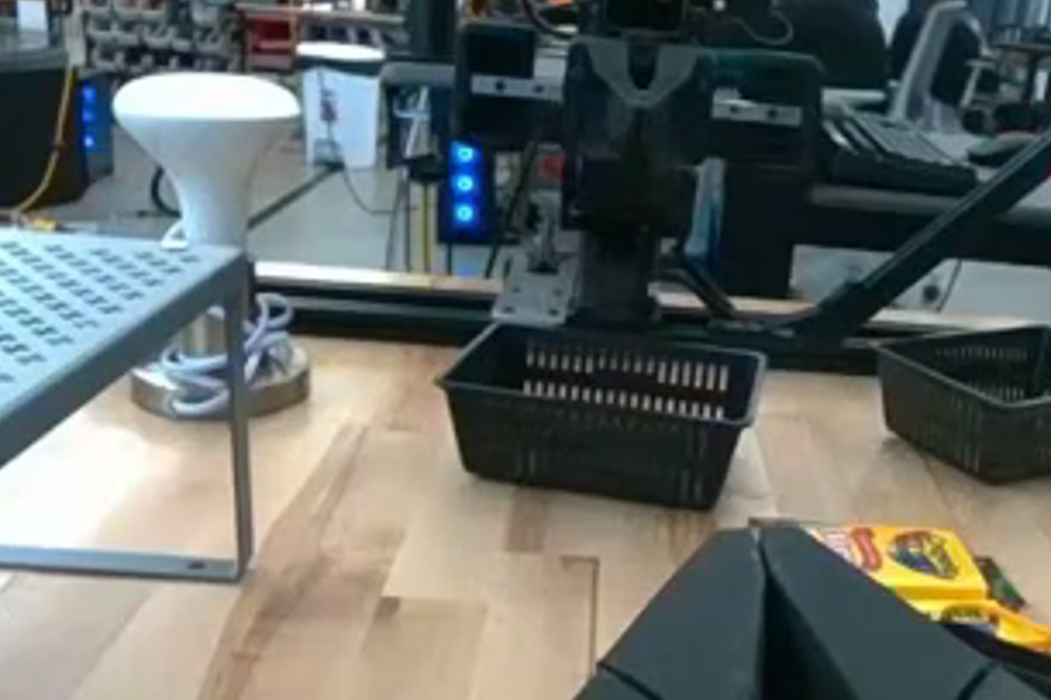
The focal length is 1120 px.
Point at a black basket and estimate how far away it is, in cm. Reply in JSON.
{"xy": [604, 415], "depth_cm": 53.9}
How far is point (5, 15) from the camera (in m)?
3.99
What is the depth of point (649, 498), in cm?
55.2
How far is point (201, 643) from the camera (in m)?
0.41
